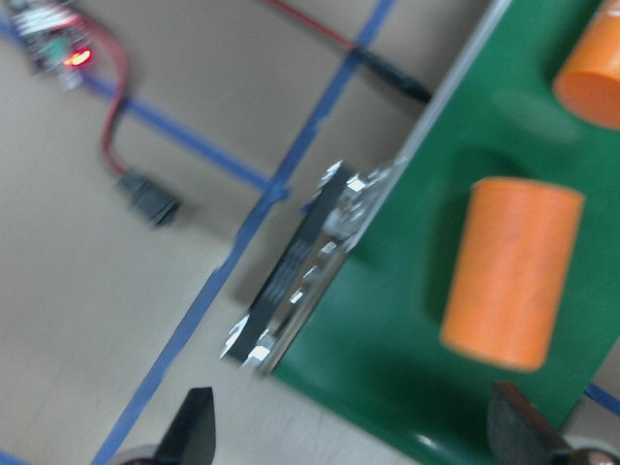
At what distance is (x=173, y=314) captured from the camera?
29.2 centimetres

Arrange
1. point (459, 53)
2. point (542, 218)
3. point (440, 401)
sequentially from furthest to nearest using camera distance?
point (459, 53) → point (440, 401) → point (542, 218)

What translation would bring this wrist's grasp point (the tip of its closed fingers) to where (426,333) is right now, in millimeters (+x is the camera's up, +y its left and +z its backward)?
(4, -49, -83)

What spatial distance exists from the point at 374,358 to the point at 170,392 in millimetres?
141

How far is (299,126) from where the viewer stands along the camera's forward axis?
0.974 ft

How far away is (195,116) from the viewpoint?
28.7 centimetres

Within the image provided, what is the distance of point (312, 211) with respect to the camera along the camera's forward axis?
0.275 meters

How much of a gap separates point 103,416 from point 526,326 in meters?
0.260

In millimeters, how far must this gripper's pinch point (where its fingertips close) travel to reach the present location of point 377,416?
102

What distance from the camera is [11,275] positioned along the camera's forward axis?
276 millimetres

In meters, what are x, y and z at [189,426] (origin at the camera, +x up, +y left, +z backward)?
(-0.052, 0.033, -0.121)

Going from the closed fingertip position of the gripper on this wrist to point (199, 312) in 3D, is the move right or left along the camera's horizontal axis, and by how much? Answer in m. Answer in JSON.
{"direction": "left", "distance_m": 0.087}

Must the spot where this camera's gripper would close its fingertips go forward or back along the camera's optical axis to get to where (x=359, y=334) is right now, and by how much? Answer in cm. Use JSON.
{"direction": "forward", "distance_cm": 8.3}

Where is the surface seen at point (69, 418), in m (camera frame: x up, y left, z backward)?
(-0.117, 0.155, -0.286)

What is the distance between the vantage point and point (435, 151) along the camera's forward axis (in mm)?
244

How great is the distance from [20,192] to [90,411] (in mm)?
145

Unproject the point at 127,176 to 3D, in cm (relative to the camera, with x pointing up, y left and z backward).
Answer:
(3.6, 11.6, -28.2)

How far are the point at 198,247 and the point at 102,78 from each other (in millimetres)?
119

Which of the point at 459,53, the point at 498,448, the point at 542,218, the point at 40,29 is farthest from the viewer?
the point at 459,53

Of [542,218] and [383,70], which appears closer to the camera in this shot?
[542,218]

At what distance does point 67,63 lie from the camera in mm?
273

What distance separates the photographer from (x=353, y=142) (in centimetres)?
30.3

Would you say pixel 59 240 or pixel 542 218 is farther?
pixel 59 240

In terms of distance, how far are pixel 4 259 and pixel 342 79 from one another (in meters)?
0.241

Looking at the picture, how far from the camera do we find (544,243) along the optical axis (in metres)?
0.225

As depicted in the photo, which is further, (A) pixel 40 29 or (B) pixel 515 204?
(A) pixel 40 29

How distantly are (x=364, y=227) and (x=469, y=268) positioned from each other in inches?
2.31
